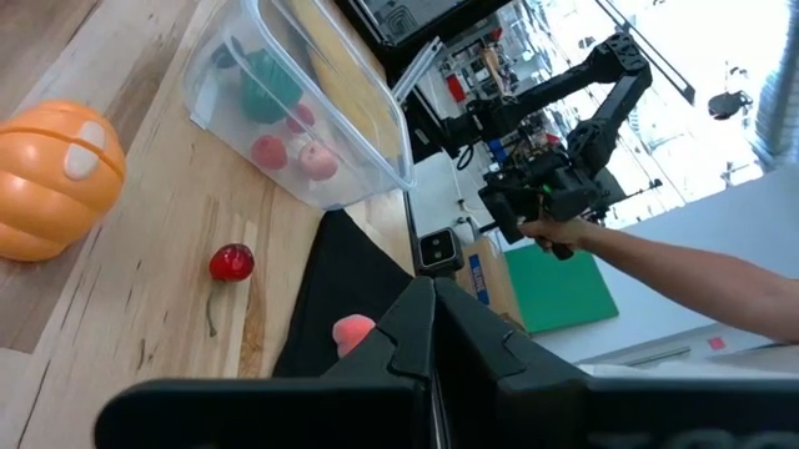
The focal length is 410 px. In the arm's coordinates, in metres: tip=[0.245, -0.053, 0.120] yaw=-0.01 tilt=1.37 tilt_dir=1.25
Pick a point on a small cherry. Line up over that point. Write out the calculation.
Small cherry: pixel (231, 266)
Spot straight below the gripper: (128, 420)
Offset right in the image: about 0.006 m
Offset up in the image: about 0.081 m
Image right, in the arm's axes = (cos(yaw), sin(yaw)) = (cos(-0.01), sin(-0.01)) = (1.000, -0.010)
Image up, in the arm's axes = (-sin(yaw), cos(yaw)) = (0.010, 1.000)
Move = offset right * image right + offset up * image up = 0.006 * (1.000, -0.010) + 0.081 * (0.010, 1.000) = (0.007, 0.081) m
Target = tip + move = (0.245, -0.053) + (0.007, 0.081) = (0.252, 0.028) m
Length of the move = sqrt(0.007^2 + 0.081^2) = 0.081 m
Lined up already (within 0.02 m)? 0.081 >= 0.02, so no
